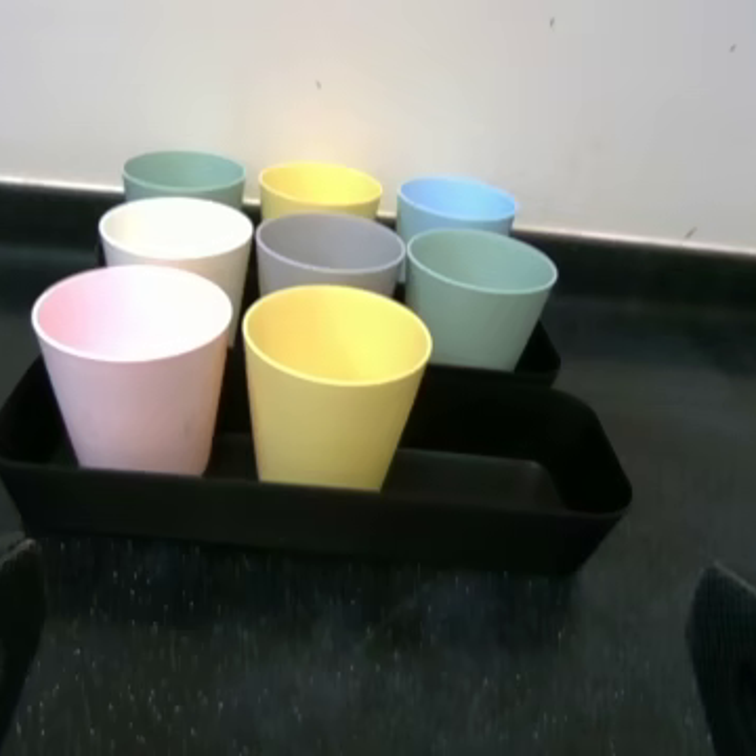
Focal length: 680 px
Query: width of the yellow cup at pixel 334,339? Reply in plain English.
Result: 6.3 centimeters, roughly.
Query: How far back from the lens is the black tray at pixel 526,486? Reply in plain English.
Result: 33.9 centimeters, roughly.
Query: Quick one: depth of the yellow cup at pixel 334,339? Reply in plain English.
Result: 30.4 centimeters, roughly.
